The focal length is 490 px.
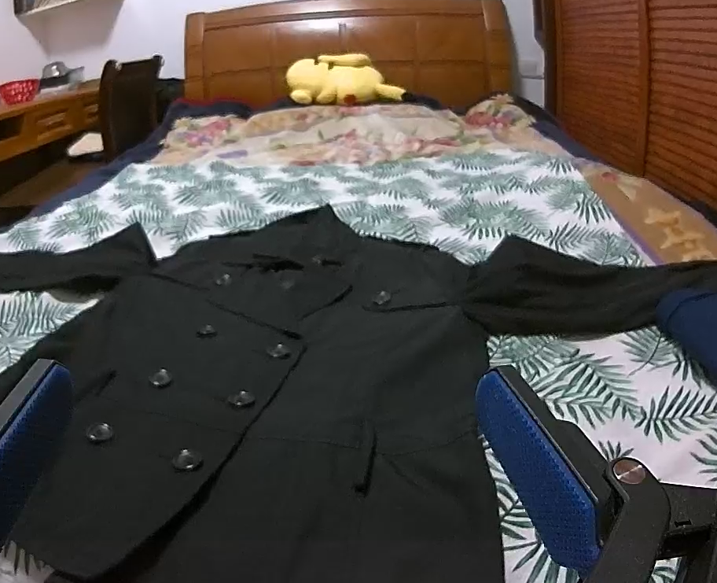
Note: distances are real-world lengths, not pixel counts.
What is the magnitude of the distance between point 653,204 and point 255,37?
1.804 metres

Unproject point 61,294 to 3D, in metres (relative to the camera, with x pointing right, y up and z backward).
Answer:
(-0.418, -0.015, -0.596)

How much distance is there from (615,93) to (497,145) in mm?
409

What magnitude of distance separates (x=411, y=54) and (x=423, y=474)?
1.924 m

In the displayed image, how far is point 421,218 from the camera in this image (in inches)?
32.41

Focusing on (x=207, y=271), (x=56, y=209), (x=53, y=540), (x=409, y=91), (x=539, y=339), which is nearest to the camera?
(x=53, y=540)

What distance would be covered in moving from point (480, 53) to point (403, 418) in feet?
6.321

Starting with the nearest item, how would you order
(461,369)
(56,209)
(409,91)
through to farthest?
(461,369) → (56,209) → (409,91)

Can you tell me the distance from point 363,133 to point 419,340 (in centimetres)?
119.8

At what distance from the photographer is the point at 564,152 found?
124.1 cm

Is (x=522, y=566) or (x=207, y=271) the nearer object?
(x=522, y=566)

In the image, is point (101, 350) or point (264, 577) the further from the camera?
point (101, 350)

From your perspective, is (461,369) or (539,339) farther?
(539,339)

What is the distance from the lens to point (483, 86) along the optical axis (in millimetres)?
1914

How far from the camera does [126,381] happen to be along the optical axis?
435 mm

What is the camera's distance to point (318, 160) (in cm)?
130.5

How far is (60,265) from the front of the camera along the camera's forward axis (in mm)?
634

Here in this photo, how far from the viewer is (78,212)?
0.896m

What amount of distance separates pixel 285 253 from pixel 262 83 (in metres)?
1.526

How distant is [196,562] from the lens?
10.13 inches

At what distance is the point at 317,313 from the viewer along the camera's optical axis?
575 millimetres

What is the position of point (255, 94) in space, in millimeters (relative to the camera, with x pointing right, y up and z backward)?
(-435, 850, -1937)

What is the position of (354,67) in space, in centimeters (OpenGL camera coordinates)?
(0.7, 89.2, -179.7)
